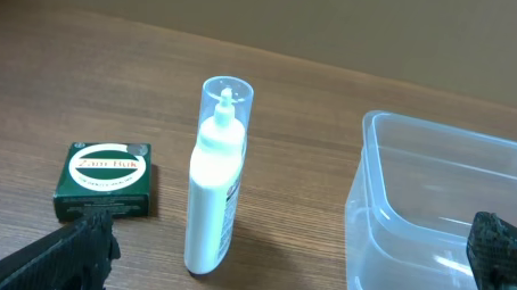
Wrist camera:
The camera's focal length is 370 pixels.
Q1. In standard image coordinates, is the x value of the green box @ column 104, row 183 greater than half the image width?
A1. no

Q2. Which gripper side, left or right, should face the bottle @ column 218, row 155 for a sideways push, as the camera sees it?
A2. left

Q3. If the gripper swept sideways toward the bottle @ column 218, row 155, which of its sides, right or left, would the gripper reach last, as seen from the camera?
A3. left

